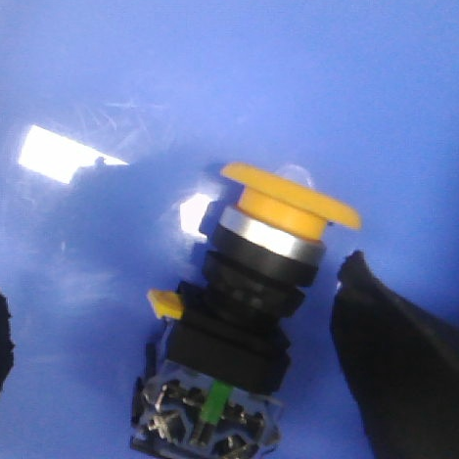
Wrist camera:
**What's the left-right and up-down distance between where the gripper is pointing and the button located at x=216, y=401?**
0.5 in to the right, 0.6 in down.

